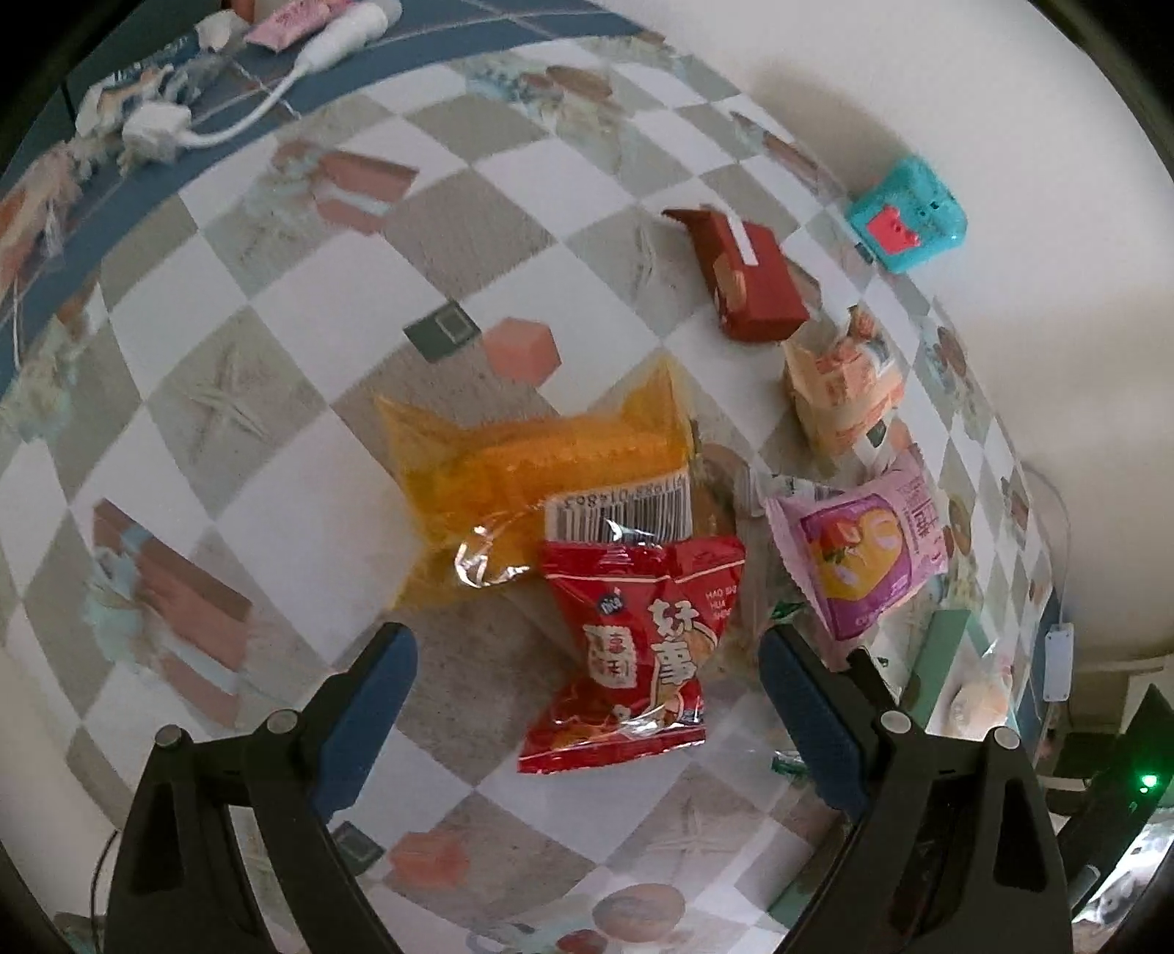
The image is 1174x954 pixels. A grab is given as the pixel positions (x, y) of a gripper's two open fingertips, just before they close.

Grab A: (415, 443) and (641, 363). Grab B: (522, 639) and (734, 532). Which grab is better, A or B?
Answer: B

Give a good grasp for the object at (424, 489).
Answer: [[533, 653], [723, 521]]

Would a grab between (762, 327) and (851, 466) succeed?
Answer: No

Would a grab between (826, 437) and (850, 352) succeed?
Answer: No

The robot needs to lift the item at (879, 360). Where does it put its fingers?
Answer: [[807, 335], [868, 446]]

